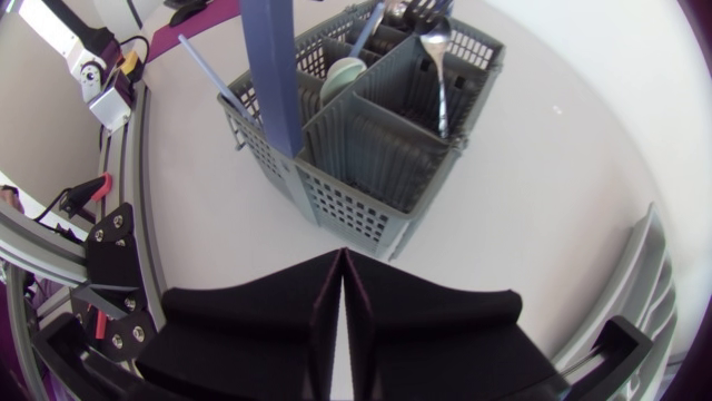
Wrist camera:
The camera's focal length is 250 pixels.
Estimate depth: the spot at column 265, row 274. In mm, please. 213 mm, roughly.
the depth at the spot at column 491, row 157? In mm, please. Close to 265 mm.
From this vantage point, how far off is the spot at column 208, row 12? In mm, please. 496 mm from the camera.
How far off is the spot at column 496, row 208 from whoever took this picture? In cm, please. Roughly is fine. That's 24 cm.
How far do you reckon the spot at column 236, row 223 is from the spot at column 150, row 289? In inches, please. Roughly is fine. Around 5 in.
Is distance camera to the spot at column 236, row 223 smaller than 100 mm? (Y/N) N
